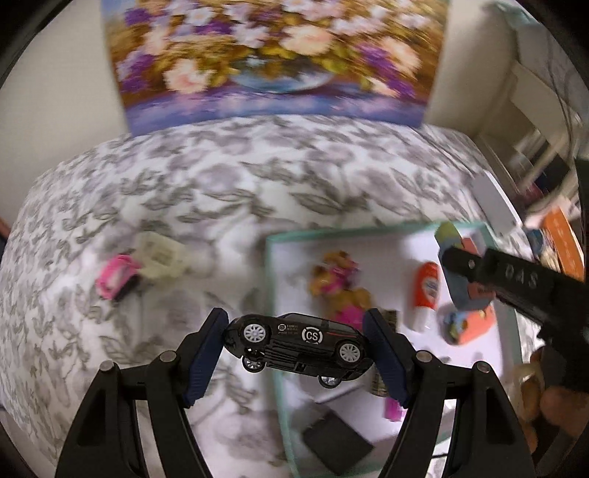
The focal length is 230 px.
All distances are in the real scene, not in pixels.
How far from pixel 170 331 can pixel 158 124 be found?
1.241 ft

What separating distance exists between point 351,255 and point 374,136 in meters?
0.23

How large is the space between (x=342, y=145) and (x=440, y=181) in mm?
168

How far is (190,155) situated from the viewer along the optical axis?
11.69 inches

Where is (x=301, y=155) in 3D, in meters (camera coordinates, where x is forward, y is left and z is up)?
(0.296, -0.011, 0.136)

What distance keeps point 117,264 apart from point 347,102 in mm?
431

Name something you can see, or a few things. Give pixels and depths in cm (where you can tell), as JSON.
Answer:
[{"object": "pink toy", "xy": [116, 281], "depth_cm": 21.0}, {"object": "black box", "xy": [334, 445]}, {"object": "black toy car", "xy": [298, 346], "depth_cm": 9.2}]

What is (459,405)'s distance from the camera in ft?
0.17

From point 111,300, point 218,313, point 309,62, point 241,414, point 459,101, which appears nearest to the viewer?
point 218,313

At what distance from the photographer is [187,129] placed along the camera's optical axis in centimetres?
33.0

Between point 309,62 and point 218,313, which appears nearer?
point 218,313

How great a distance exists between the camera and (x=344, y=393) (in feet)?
0.57

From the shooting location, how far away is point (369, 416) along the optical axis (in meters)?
0.16

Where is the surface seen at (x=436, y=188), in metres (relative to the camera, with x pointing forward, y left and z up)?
(0.287, -0.218, 0.099)

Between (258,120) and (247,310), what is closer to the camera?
(247,310)

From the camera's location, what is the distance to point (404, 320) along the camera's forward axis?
0.20 meters

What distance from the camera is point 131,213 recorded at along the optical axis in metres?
0.25

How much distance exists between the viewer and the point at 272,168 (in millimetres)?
277
